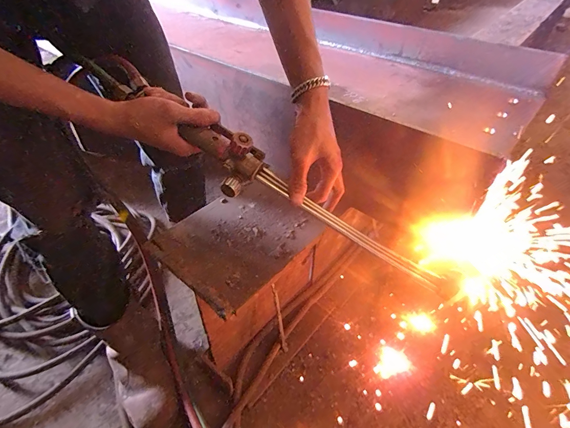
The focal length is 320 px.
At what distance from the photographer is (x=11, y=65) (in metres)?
0.33

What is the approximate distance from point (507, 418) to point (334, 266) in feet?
1.65

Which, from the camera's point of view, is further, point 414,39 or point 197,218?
point 414,39

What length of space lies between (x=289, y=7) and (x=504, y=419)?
0.86 meters

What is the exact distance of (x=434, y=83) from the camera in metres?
0.76

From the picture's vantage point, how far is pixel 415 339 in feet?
2.62

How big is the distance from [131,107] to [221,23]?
3.132 ft

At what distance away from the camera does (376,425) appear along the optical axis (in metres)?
0.67

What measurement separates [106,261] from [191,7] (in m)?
1.08

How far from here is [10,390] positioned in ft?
2.30

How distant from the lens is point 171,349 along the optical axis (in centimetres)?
73.0

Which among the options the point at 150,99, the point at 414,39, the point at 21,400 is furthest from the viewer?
the point at 414,39

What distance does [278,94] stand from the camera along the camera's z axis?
1.835 feet

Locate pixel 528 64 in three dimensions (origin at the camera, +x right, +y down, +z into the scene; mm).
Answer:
(538, -330, 708)

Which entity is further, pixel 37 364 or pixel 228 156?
pixel 37 364

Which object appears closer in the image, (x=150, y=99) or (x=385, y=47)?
(x=150, y=99)

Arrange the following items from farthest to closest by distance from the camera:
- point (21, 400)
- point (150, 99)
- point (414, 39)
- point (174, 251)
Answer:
point (414, 39) > point (21, 400) > point (174, 251) > point (150, 99)

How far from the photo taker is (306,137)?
0.37m

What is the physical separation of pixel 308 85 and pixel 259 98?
244 mm

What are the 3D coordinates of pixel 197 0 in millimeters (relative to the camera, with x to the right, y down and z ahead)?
(-329, -804, 1210)

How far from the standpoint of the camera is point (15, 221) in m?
1.08

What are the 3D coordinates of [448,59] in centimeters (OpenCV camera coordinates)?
(40.1, -37.7, 78.3)

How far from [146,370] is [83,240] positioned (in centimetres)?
29.7
